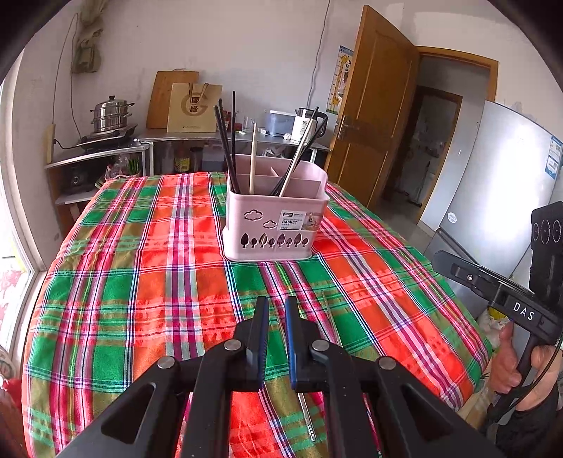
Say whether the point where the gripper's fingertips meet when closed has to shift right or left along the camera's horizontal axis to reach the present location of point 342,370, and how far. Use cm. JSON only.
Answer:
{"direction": "right", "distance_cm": 2.2}

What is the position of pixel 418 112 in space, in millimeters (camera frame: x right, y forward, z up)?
(2186, 2377, 2102)

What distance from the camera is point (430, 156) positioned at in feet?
9.901

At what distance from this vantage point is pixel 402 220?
2.605 metres

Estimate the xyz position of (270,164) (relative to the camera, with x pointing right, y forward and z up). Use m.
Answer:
(-0.014, 0.346, 0.138)

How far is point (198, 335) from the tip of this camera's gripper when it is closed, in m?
0.141

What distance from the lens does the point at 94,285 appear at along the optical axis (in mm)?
219

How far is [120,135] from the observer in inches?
31.79

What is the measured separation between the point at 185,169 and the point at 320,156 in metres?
0.954

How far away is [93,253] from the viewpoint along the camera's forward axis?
25.7 centimetres

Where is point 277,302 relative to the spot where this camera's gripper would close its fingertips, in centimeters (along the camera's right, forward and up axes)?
(-0.1, 14.9, -3.9)

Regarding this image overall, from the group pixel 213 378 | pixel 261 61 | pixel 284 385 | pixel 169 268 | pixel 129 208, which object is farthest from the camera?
pixel 261 61

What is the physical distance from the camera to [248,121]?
137.5 cm

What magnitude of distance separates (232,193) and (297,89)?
1639 millimetres

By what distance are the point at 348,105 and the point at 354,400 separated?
1.560 m

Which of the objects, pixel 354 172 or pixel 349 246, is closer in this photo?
pixel 349 246

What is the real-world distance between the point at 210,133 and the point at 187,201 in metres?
0.948

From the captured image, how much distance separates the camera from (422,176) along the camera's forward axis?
3261 mm

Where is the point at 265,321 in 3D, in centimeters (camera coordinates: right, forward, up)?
(-0.6, 9.7, -3.5)

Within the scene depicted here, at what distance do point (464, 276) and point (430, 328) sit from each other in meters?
0.210

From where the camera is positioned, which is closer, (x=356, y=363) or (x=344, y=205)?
(x=356, y=363)

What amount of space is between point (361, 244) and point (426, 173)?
407.8cm

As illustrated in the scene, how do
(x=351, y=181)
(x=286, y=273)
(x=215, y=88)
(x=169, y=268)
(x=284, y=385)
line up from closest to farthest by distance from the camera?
(x=284, y=385) < (x=169, y=268) < (x=286, y=273) < (x=215, y=88) < (x=351, y=181)

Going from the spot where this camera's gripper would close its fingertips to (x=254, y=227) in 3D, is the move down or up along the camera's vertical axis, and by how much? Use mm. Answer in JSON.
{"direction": "up", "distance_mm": 62}

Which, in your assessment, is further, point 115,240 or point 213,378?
point 115,240

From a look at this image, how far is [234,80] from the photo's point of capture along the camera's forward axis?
1.199 meters

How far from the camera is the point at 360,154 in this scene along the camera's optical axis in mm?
1489
